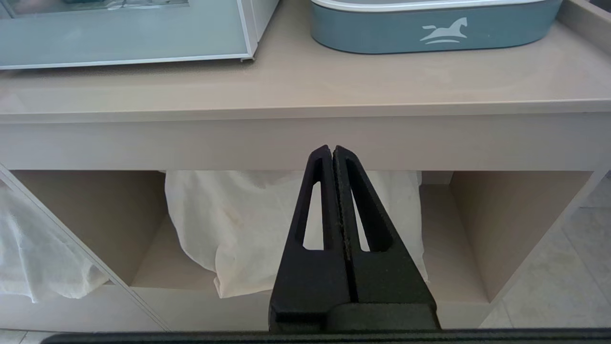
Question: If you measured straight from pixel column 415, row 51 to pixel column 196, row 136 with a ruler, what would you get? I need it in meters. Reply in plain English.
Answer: The Euclidean distance from pixel column 415, row 51 to pixel column 196, row 136 measures 0.299 meters.

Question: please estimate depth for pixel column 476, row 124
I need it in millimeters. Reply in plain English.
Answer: Relative to the camera, pixel column 476, row 124 sits at a depth of 332 millimeters.

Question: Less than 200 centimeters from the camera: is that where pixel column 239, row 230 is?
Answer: Yes

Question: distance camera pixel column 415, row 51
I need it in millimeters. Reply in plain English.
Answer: The range from the camera to pixel column 415, row 51 is 398 millimeters.

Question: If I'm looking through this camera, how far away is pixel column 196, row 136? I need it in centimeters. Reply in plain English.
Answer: Measured from the camera, pixel column 196, row 136 is 37.8 centimeters away.

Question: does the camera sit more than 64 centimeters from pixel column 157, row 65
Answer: No

